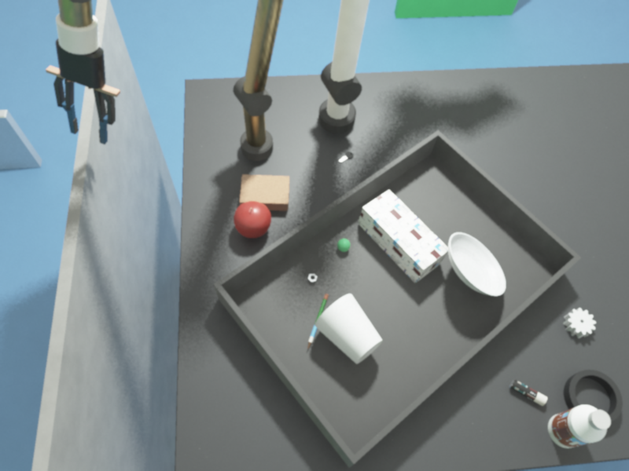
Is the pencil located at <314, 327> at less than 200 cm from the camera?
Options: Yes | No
Yes
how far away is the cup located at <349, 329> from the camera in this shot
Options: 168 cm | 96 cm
96 cm
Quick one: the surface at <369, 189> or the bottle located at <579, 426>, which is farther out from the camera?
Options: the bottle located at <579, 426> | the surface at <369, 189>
the surface at <369, 189>
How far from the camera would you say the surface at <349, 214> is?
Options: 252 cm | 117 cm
117 cm
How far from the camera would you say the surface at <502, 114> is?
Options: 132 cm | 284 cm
132 cm
